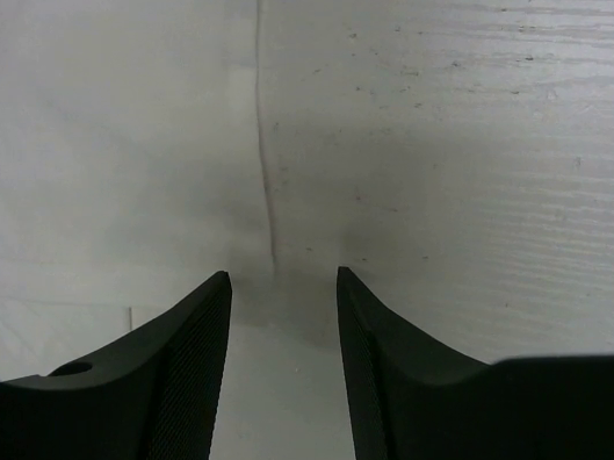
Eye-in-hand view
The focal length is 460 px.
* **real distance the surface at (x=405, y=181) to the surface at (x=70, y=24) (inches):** 5
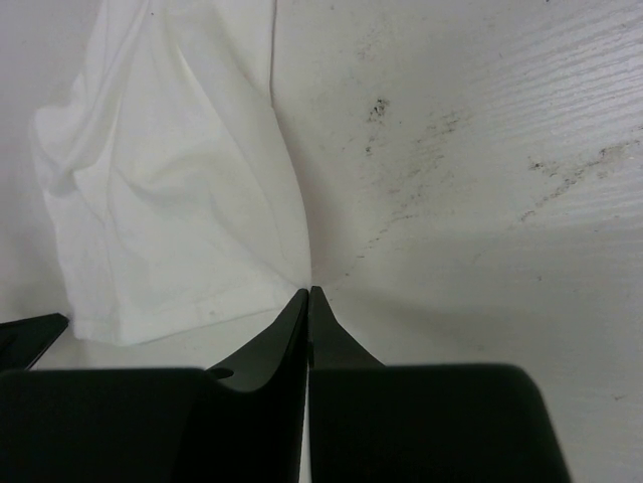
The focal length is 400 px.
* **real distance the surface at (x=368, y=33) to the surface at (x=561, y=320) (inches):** 5
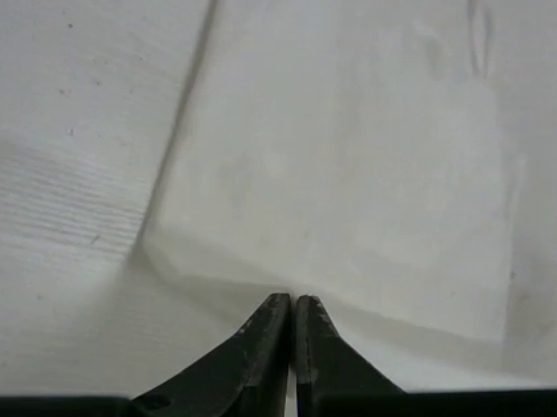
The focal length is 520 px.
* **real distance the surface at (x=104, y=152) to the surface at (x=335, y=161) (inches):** 6
